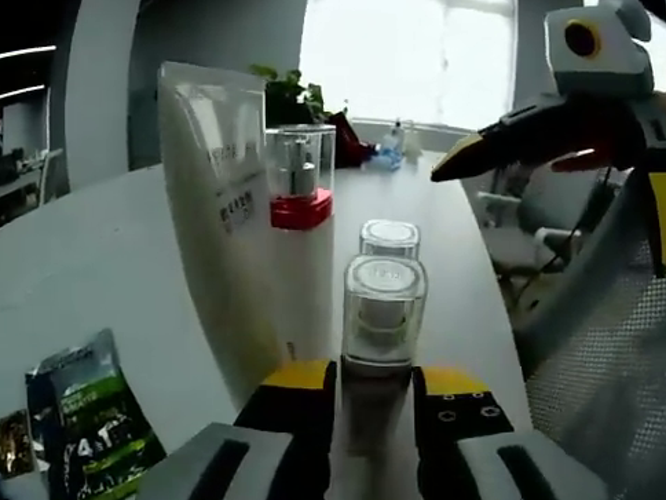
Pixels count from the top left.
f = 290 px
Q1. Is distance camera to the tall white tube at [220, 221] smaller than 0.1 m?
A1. yes

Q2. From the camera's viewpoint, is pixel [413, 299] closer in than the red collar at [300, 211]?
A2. yes

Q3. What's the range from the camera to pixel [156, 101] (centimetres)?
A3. Roughly 248.4 cm from the viewpoint.

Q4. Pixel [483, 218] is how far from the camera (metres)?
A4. I'd estimate 1.658 m.

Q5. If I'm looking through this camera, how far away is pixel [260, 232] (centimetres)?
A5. About 10.9 cm from the camera.

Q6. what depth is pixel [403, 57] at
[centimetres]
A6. About 190.8 cm.

